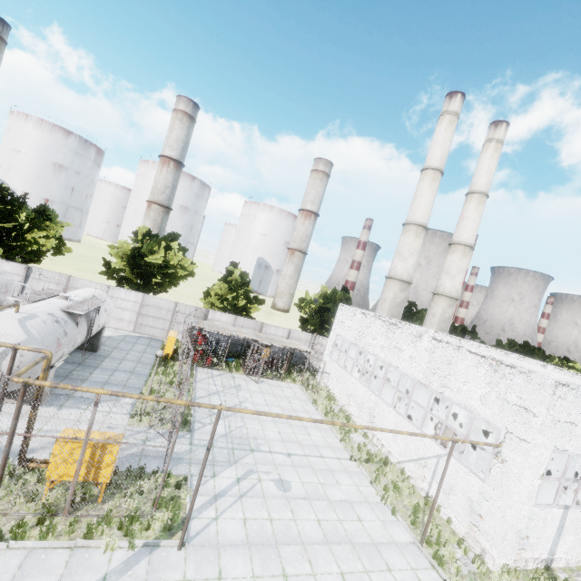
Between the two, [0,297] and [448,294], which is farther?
[448,294]

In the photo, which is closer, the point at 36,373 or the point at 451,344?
the point at 36,373

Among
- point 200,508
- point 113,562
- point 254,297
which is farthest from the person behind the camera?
point 254,297

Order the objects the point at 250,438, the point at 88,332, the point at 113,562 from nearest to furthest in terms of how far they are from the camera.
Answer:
the point at 113,562 → the point at 250,438 → the point at 88,332

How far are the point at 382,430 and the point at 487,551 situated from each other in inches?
292

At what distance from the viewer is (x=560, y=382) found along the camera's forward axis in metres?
11.3

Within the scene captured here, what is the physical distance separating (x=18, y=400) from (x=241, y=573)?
7811 mm

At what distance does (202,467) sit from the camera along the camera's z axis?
8594 millimetres

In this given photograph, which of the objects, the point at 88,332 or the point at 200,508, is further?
the point at 88,332

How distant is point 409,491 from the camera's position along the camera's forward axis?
48.3ft

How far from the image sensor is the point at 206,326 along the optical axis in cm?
2372

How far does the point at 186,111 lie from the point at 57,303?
67.0m

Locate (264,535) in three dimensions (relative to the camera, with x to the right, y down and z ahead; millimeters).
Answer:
(-896, 8475, 10062)

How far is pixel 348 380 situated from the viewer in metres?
23.8

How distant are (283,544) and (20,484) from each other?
8672 mm

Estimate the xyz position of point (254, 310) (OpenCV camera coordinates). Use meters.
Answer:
(-3.75, 2.04, 30.36)

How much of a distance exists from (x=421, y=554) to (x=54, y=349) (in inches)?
684

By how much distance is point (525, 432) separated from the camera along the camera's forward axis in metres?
11.6

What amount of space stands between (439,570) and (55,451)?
13.8 meters

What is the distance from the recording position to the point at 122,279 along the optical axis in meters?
29.0

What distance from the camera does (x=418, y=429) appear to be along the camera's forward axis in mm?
16359

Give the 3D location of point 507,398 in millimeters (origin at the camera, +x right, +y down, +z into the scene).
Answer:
(9391, 4685, 12547)

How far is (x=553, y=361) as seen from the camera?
49.3 meters
